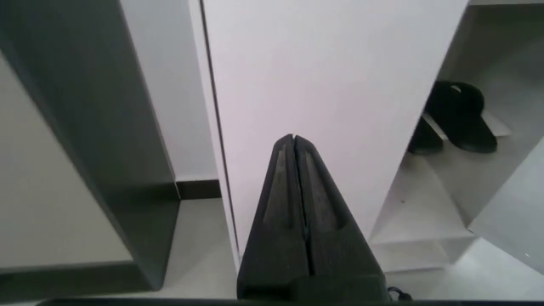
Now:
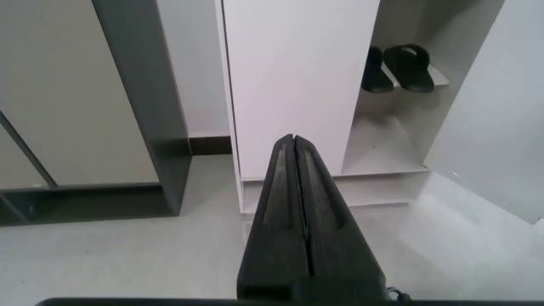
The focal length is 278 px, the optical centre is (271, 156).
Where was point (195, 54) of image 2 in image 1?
[180, 89]
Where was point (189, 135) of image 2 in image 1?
[176, 179]
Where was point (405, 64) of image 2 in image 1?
[451, 107]
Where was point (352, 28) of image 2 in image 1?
[403, 81]
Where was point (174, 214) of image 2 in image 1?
[155, 288]
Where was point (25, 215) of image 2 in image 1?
out of view
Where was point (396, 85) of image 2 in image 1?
[443, 138]
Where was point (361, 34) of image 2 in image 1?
[416, 89]
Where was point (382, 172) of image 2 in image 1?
[417, 238]
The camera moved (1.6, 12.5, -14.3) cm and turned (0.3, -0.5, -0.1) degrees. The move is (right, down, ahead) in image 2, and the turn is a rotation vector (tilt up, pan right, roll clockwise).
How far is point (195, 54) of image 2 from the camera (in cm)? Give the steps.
Match in image 1: (180, 89)
Lens distortion: small
Corrected for the turn = (180, 89) rotated by (-0.3, 0.5, 0.1) degrees = (183, 91)
Parallax in y = 91 − 54 = 37 px
Pixels from centre = 91 − 156 = -65 px
Depth = (focal length × move down − pixels from centre × move ahead) / parallax = (278 × 12.5 − (-65) × (-14.3)) / 37 = (3475 − 929.5) / 37 = 2545.5 / 37 = 68.8 cm
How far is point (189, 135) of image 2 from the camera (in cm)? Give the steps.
Match in image 1: (176, 179)
Lens distortion: small
Corrected for the turn = (176, 179) rotated by (-0.3, 0.5, 0.1) degrees = (179, 180)
Parallax in y = 180 − 135 = 45 px
Pixels from centre = 180 − 156 = 24 px
Depth = (focal length × move down − pixels from centre × move ahead) / parallax = (278 × 12.5 − 24 × (-14.3)) / 45 = (3475 − (-343.2)) / 45 = 3818.2 / 45 = 84.8 cm
